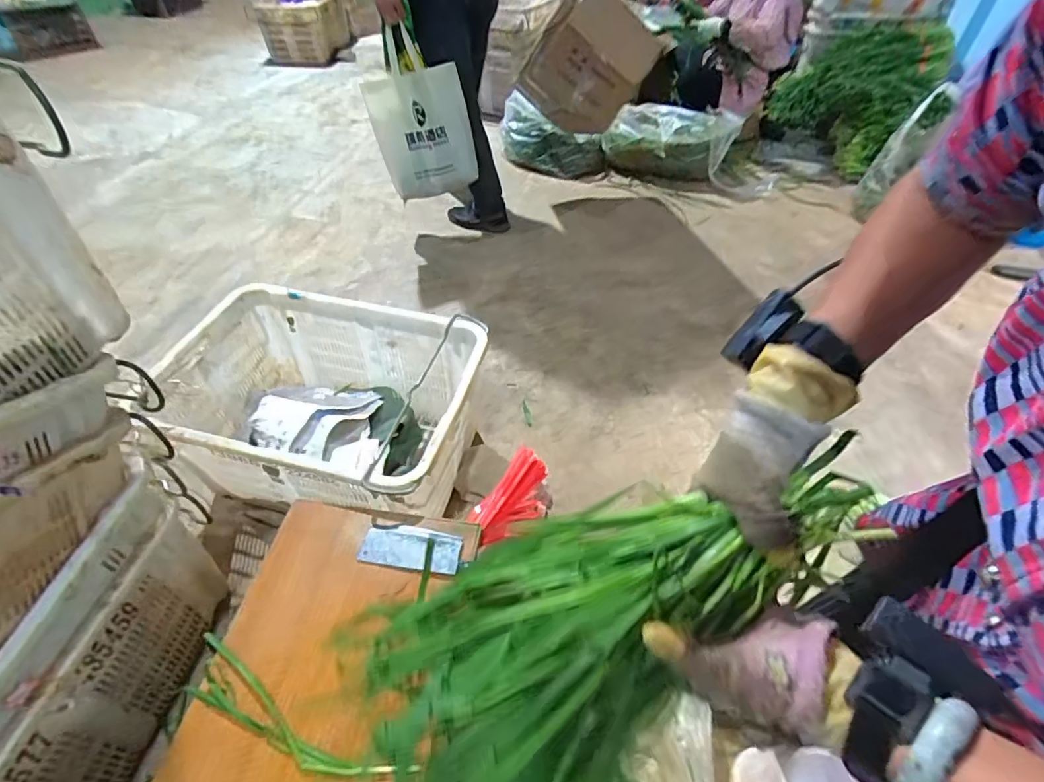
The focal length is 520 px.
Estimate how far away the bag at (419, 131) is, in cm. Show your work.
Opposite edges: (406, 72), (439, 195)
True size ≈ 42.3 cm
Apparent size = √((439 - 406)² + (195 - 72)²) = 127 px
Distance from the camera = focal length × true size / apparent size = 520 × 42.3 / 127 = 173.2 cm
